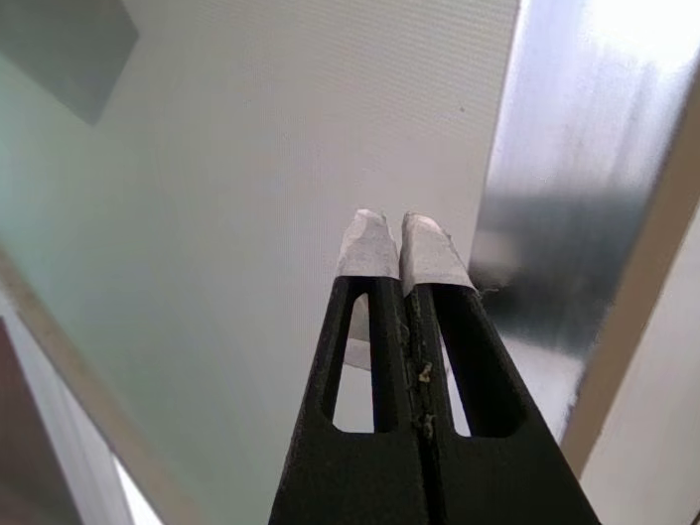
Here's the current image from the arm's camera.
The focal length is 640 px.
Q: Please tell me the depth of the spot at pixel x=611, y=498 as seen from the camera. [inches]
A: 21.0 in
Q: Quick one: depth of the spot at pixel x=38, y=127? [inches]
A: 16.8 in
Q: Estimate the depth separation of the spot at pixel x=9, y=517 relative to the spot at pixel x=685, y=413. [inches]
A: 13.4 in
Q: distance from camera to the spot at pixel x=668, y=474? [inches]
A: 19.3 in
Q: Give the depth of the spot at pixel x=21, y=85 relative to the camera. [inches]
A: 16.5 in
Q: The spot at pixel x=30, y=424: less than 50 in from camera? Return a boolean.
A: True
Q: How far is it from the spot at pixel x=9, y=517 over to the spot at pixel x=685, y=413? [inches]
A: 30.5 in
Q: How distant is the spot at pixel x=38, y=127 from the spot at pixel x=668, y=474? [inches]
A: 20.5 in
